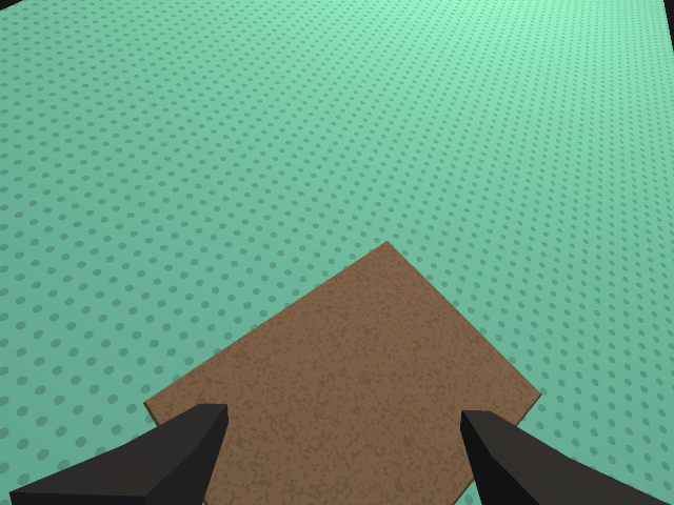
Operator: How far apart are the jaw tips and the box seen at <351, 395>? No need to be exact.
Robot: 17 millimeters
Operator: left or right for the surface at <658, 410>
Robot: right
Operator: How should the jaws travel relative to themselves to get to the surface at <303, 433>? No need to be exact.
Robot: left by 11 millimeters, then down by 11 millimeters, then forward by 6 millimeters
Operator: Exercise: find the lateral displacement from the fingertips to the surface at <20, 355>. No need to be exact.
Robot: left by 130 millimeters
